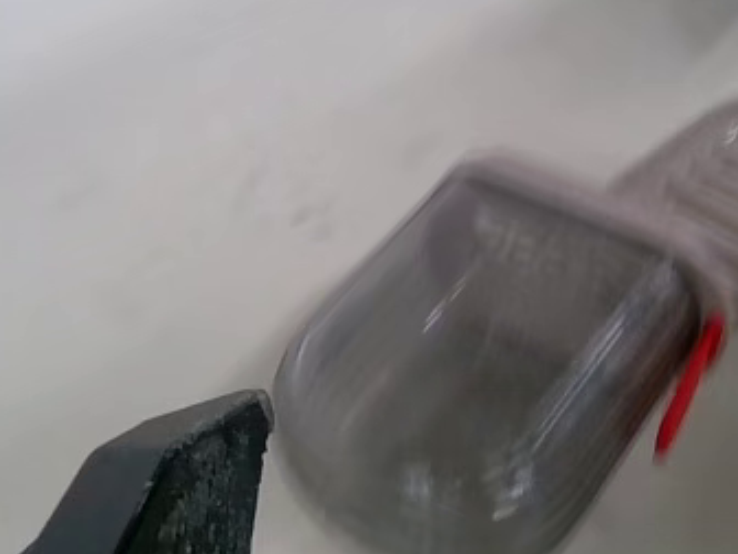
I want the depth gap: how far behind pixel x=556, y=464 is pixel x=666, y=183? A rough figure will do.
Around 0.10 m, I think.
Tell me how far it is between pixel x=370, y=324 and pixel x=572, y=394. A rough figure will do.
Just about 0.04 m.
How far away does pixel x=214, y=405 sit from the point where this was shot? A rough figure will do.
0.10 m, roughly.
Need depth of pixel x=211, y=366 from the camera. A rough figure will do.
Looks like 0.21 m.
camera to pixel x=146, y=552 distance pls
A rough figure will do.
It's 0.07 m away.
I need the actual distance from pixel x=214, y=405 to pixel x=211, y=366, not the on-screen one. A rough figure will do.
Somewhere around 0.12 m.
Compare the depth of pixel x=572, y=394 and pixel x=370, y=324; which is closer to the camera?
The nearer one is pixel x=572, y=394.
